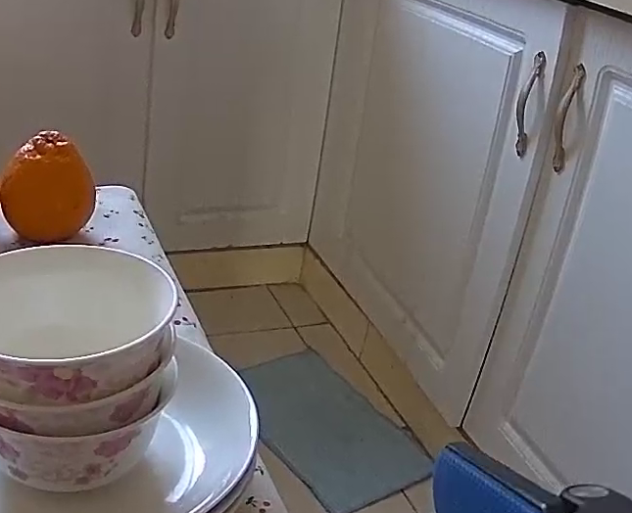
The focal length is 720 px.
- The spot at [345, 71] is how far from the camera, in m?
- 1.417m
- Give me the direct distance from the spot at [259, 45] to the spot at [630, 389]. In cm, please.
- 93.1cm
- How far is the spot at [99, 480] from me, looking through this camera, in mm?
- 317mm
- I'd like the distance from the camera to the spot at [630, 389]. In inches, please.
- 32.4in
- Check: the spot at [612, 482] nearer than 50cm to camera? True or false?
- False
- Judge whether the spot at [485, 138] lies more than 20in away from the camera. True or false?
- True
